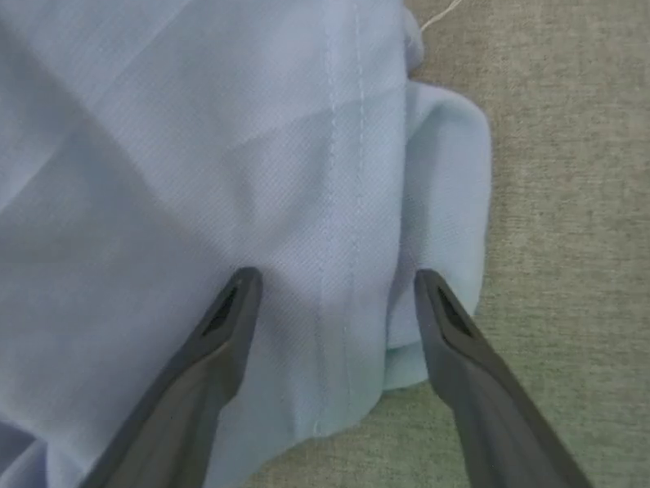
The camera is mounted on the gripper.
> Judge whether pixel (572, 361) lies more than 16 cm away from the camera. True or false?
False.
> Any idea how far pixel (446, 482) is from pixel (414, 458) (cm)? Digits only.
1.1
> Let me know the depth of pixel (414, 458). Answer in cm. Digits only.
11.8
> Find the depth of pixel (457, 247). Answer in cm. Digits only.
11.1
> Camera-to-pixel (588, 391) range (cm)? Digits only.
11.1
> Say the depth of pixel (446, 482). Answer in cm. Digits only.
11.6
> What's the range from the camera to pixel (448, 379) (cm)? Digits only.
8.2
